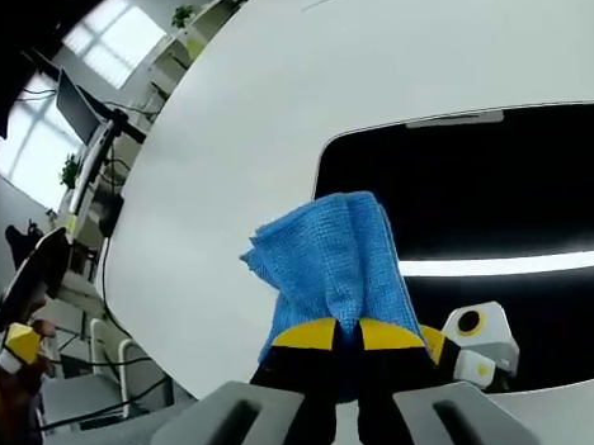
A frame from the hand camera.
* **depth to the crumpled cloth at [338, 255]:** 11.4 centimetres
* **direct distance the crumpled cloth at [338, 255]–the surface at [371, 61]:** 19.4 centimetres
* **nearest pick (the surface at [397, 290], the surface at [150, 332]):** the surface at [397, 290]
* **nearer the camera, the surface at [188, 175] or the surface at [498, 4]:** the surface at [498, 4]
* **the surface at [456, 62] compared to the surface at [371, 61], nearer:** the surface at [456, 62]
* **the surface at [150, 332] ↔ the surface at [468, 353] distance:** 29.9 centimetres
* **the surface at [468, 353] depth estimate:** 9.3 centimetres
